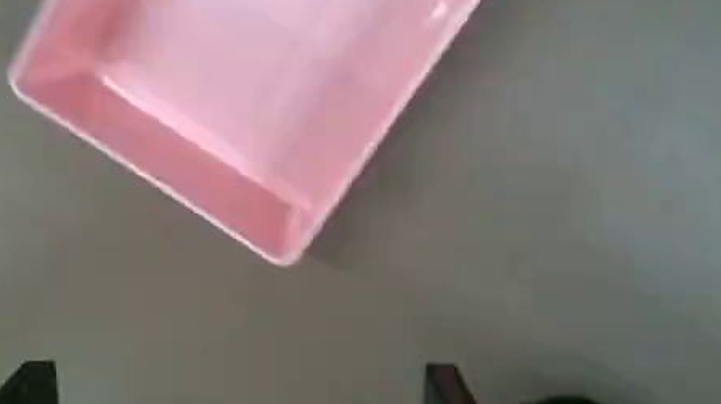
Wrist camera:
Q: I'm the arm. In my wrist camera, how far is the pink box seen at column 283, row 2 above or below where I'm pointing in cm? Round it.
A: Up by 14 cm
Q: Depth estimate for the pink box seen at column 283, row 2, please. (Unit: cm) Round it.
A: 49 cm
